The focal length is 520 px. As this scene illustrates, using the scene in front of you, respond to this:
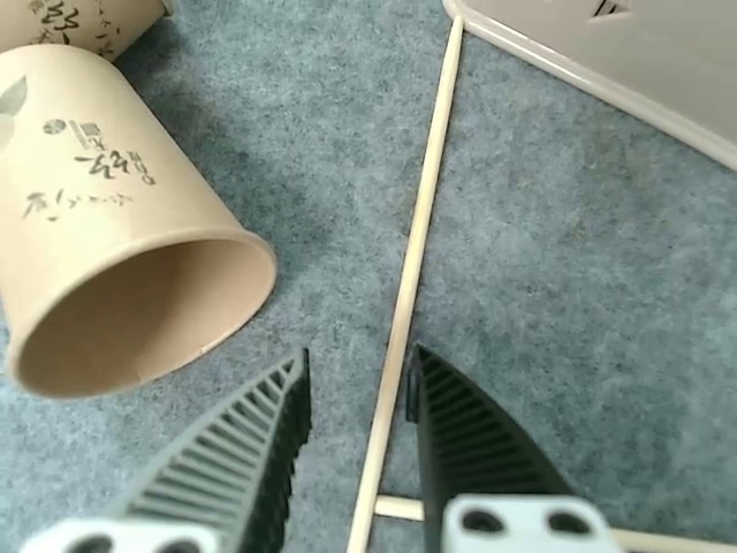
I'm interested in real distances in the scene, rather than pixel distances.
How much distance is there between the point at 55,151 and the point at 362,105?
0.088 m

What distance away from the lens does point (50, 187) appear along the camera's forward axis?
11.3 centimetres

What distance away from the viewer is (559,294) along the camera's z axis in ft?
0.501

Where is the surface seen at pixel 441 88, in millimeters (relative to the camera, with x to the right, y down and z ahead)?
(26, -57, 163)

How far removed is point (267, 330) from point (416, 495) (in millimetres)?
64

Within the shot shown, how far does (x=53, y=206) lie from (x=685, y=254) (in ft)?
0.538

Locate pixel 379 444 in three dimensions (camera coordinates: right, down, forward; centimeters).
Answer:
(0.6, 4.9, 14.8)

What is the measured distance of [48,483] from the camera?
0.507 ft

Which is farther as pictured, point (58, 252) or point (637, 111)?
point (637, 111)

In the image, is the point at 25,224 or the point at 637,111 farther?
the point at 637,111

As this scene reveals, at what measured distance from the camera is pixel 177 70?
17.3cm

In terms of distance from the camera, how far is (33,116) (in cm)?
12.2

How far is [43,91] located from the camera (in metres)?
0.126

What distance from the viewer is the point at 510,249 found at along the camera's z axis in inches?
6.08

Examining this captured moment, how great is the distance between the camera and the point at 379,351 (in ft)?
0.504

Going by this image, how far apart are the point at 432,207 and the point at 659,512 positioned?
105mm

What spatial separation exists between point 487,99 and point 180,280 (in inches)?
4.26

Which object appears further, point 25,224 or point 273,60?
point 273,60

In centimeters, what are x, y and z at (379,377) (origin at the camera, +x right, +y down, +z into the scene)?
(0.7, 3.1, 15.3)

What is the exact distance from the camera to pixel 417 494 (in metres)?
0.149

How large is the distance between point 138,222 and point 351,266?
66 millimetres
